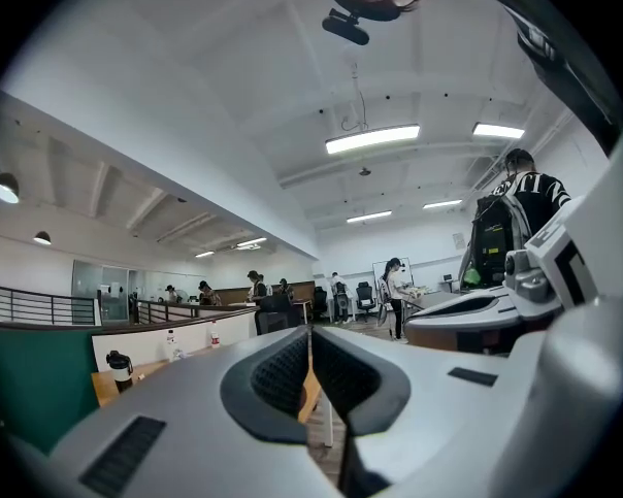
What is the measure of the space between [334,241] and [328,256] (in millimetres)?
530

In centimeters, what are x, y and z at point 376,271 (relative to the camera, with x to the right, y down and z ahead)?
(205.5, 70.7, 465.1)

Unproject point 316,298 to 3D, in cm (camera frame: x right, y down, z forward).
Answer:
(15.9, 164.1, 498.8)

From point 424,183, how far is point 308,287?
4.769 metres

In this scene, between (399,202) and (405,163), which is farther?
(399,202)

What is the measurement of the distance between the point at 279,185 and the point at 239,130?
1.329 metres

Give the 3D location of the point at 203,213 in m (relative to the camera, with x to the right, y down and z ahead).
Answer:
(-3.039, -1.009, 3.795)

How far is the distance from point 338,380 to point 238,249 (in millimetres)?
5768

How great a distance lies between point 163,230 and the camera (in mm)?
4050

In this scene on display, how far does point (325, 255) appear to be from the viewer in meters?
5.176

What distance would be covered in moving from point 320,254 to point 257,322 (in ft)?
12.697

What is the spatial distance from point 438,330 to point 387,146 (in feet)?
11.103

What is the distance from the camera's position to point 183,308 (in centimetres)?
254.7

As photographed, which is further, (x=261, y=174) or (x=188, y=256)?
(x=188, y=256)

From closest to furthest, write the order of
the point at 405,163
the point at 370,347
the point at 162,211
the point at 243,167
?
the point at 370,347 → the point at 243,167 → the point at 405,163 → the point at 162,211

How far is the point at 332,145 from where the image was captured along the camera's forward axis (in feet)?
5.461

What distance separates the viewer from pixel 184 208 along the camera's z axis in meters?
3.381

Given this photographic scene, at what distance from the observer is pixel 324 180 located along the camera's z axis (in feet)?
10.936

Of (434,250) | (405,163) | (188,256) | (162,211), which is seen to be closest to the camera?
(405,163)

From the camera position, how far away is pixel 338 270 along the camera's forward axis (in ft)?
16.326

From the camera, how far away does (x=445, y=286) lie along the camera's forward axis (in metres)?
3.824

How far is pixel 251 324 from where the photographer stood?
60.77 inches

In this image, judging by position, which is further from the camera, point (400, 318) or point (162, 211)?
point (162, 211)
